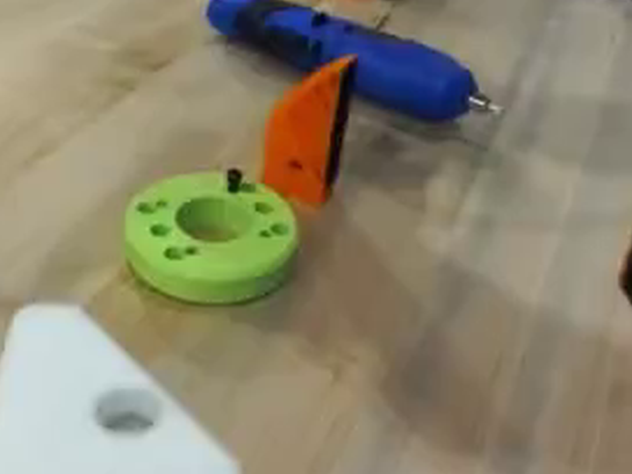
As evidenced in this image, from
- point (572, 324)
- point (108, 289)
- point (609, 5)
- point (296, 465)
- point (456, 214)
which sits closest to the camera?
point (296, 465)

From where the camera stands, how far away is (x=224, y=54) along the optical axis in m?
0.614

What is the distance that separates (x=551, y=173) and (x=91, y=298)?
302 mm

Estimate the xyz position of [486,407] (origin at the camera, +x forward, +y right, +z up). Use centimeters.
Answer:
(38.3, 7.4, -7.5)

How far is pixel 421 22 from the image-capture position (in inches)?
27.68

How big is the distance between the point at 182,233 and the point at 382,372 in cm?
11.8

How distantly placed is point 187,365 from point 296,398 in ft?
0.165

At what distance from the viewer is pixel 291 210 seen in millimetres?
477

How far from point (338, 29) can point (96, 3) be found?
20.9cm

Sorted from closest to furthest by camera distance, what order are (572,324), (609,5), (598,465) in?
1. (598,465)
2. (572,324)
3. (609,5)

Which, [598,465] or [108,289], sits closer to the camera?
[598,465]

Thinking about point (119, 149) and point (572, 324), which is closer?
point (572, 324)

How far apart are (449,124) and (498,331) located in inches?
7.67

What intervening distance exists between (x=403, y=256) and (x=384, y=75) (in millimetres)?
151

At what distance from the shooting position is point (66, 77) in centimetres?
56.0

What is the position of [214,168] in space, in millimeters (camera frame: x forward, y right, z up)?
(499, -61, 41)

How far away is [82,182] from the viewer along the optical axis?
0.470 meters

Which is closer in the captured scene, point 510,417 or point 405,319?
point 510,417

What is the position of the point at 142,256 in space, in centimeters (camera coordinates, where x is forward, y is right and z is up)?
(40.2, -8.4, -1.0)

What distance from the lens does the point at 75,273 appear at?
411 millimetres

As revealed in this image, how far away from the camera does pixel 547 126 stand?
591 millimetres

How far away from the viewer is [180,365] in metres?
0.374

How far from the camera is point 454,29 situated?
70.3cm
